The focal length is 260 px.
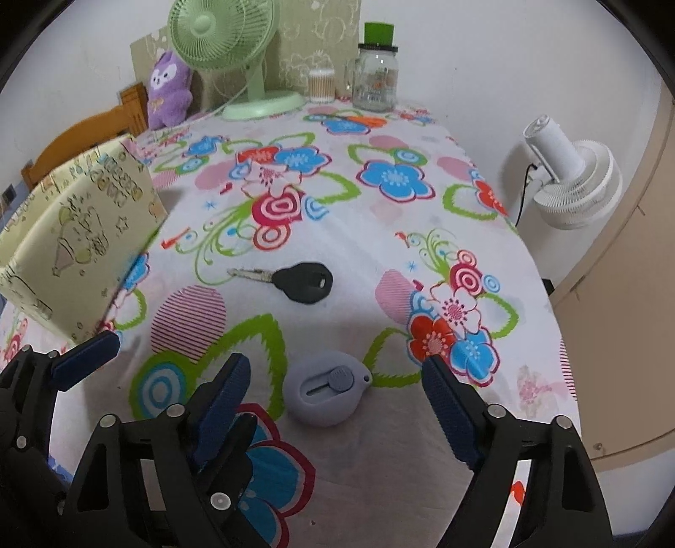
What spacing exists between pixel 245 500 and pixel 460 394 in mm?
112

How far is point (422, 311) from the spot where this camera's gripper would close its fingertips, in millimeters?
62

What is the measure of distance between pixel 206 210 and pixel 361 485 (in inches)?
9.68

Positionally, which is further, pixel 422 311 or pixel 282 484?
pixel 422 311

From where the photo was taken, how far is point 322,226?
0.20 meters

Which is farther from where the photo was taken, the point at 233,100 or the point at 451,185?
the point at 233,100

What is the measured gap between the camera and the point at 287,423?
118 mm

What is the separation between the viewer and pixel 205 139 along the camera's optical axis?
0.34m

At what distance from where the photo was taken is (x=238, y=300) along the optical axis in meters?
0.16

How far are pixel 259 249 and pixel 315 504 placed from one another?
168 mm

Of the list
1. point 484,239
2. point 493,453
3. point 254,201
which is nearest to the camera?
point 493,453

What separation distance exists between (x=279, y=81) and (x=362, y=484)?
2.282 feet

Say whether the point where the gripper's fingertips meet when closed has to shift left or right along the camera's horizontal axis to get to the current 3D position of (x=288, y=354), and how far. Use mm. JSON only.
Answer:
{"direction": "left", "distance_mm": 27}

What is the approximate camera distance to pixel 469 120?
492mm

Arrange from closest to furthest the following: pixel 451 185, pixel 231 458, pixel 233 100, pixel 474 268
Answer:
pixel 231 458, pixel 474 268, pixel 451 185, pixel 233 100

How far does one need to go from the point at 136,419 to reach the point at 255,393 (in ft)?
0.27

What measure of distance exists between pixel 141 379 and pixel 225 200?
0.573 feet

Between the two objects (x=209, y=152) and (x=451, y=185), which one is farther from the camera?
(x=209, y=152)

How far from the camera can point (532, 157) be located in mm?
525

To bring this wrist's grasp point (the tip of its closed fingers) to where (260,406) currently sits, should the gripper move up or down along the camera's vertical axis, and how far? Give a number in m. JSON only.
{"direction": "down", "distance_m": 0.025}

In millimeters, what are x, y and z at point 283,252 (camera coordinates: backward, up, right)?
(-184, 26, -38)

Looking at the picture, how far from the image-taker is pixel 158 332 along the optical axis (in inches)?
5.64

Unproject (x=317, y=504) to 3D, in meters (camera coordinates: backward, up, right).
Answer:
(-0.093, -0.103, -0.009)

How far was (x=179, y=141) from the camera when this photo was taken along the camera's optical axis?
1.136ft

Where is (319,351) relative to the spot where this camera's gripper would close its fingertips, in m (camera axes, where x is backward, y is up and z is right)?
(-0.012, 0.002, -0.010)

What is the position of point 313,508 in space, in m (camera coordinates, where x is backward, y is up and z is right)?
(-0.091, -0.105, -0.011)

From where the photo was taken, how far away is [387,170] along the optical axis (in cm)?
25.8
